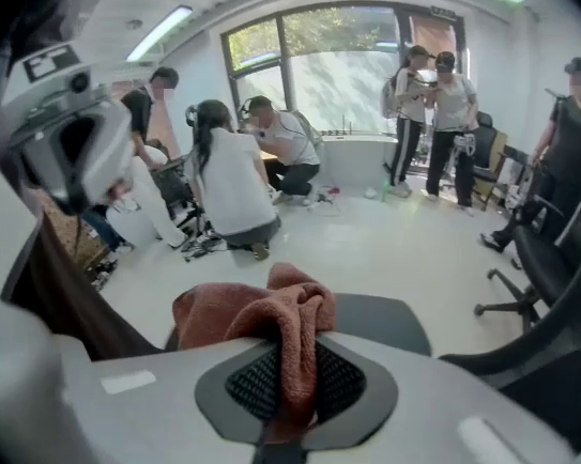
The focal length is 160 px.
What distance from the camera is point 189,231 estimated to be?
61.92 inches

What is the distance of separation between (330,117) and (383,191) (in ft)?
4.34

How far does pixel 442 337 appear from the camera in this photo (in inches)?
19.90

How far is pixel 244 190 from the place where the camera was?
924mm

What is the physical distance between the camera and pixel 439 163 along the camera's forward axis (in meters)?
1.27

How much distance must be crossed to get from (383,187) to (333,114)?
49.70 inches

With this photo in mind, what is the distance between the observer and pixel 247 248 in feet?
4.01

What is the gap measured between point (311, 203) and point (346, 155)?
0.68 m

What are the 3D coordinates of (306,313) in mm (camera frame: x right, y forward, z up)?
(9, 90, -50)

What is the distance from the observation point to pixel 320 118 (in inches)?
80.73

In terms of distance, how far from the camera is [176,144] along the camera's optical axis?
8.797 feet

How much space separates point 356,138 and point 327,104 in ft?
2.52

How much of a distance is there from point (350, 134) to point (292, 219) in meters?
1.61

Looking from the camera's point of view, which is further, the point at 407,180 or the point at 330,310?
the point at 407,180

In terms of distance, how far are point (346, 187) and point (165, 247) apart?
83.50 inches

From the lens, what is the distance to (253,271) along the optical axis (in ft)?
3.47

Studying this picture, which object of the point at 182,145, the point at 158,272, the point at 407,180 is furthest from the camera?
the point at 182,145

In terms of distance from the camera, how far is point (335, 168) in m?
1.76

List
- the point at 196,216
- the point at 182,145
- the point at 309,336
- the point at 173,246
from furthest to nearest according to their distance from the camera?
the point at 182,145 > the point at 196,216 > the point at 173,246 > the point at 309,336

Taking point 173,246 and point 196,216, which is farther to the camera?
point 196,216

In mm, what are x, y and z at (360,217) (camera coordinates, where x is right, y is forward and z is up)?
(617, 1364, 137)

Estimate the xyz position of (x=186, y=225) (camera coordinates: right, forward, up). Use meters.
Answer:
(-1.169, 1.676, 0.098)
